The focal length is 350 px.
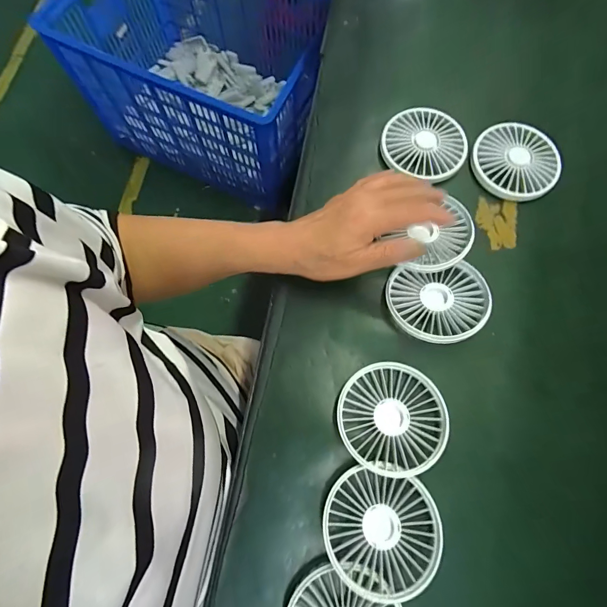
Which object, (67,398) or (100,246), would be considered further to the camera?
(100,246)

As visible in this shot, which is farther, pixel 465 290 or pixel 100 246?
pixel 465 290

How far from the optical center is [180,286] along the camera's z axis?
1.142ft

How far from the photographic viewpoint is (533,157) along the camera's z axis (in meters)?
0.36

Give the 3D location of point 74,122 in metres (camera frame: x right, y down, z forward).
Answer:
(-0.800, -0.631, 1.237)

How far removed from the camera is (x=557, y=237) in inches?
14.09

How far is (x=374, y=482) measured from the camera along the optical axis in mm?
287

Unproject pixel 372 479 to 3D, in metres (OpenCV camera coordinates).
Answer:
(0.056, 0.143, 0.288)

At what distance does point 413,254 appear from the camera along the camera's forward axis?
28.1 cm

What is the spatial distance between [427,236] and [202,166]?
958 millimetres

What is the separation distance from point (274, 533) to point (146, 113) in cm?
106.9

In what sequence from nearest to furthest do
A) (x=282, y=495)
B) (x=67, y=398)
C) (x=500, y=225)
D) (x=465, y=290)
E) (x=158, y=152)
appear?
(x=67, y=398) < (x=282, y=495) < (x=465, y=290) < (x=500, y=225) < (x=158, y=152)

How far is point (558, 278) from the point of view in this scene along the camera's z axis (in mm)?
354

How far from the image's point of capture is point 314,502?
28.5cm

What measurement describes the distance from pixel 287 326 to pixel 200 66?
1.24m

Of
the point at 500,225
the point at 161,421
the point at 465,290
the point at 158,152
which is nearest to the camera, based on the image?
the point at 161,421

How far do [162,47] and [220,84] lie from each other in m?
0.23

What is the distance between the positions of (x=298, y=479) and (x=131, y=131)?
1.21m

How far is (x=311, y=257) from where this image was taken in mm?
292

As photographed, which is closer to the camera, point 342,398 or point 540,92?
point 342,398

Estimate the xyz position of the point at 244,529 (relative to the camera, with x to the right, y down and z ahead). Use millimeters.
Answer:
(-48, 181, 285)

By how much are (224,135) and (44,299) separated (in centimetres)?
85.3

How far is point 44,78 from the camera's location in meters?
1.22
